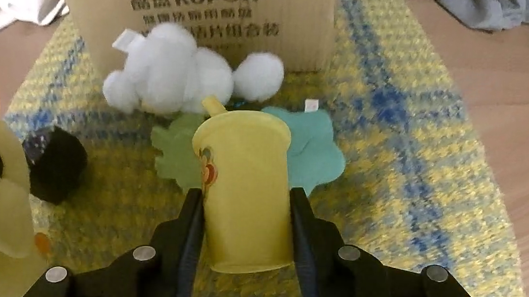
3D dist the white plush at column 168, row 74 to the yellow toy cup at column 241, row 149 (centimeters) ... 10
deeper of the yellow toy cup and the teal star plush at column 314, row 157 ... teal star plush
breadth of the yellow toy cup (centimeters) ... 3
estimated depth of the white plush at column 168, row 74 (centimeters) ... 19
